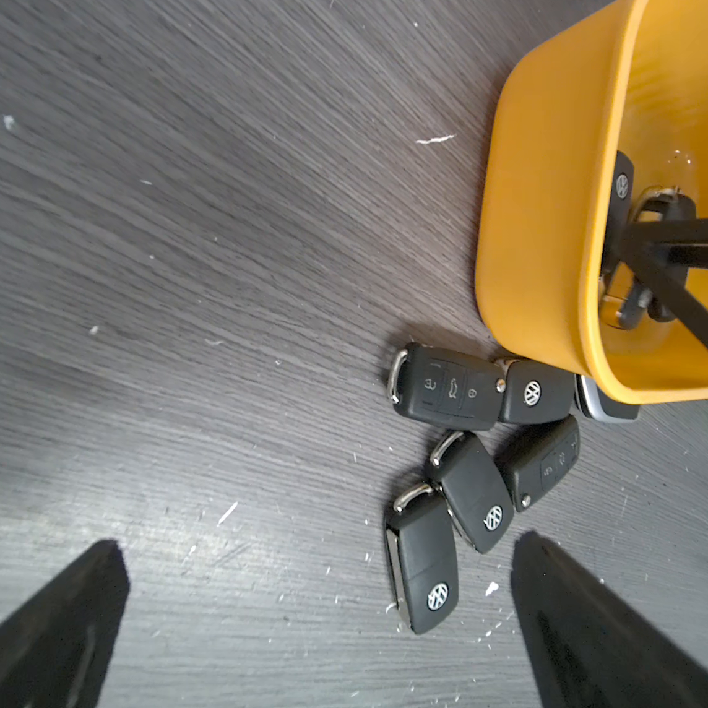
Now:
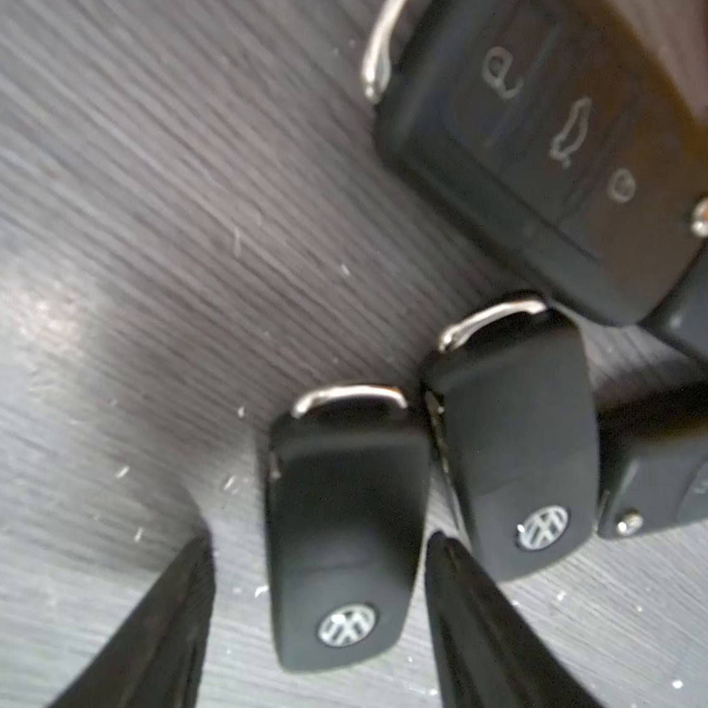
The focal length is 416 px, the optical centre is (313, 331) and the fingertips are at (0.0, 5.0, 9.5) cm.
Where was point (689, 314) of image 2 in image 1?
[510, 414]
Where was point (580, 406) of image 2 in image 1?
[489, 464]
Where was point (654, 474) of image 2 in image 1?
[526, 475]
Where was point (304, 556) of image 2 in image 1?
[413, 570]
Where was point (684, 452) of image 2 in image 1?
[533, 460]
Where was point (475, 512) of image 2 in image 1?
[465, 523]
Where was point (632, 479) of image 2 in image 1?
[518, 481]
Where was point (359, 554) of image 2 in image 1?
[432, 561]
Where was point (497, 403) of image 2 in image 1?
[459, 476]
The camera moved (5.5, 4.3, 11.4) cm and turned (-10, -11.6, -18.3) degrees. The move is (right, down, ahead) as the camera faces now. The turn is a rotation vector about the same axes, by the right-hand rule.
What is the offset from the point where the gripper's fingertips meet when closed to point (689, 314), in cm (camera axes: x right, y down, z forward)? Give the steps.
Match in image 1: (510, 414)
Lens distortion: small, but non-square pixels can throw off triangulation
Depth by eye ≈ 7.8 cm
Right of the camera = (x − centre x) × depth / focal length = (689 − 313) × 7.8 / 416 = 7.0 cm
Down from the camera = (y − centre y) × depth / focal length = (314 − 331) × 7.8 / 416 = -0.3 cm
From the fingertips = (right, down, depth) − fingertips = (7.0, -0.3, 7.8) − (0.0, 5.0, 9.5) = (7.0, -5.3, -1.7) cm
Is that point where the fingertips would close? no
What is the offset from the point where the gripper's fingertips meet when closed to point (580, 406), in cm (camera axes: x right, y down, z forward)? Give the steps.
Match in image 1: (489, 464)
Lens distortion: small, but non-square pixels can throw off triangulation
Depth by eye ≈ 8.1 cm
Right of the camera = (x − centre x) × depth / focal length = (580 − 313) × 8.1 / 416 = 5.2 cm
Down from the camera = (y − centre y) × depth / focal length = (406 − 331) × 8.1 / 416 = 1.5 cm
From the fingertips = (right, down, depth) − fingertips = (5.2, 1.5, 8.1) − (0.0, 5.0, 9.5) = (5.2, -3.5, -1.4) cm
Is that point where the fingertips would close? no
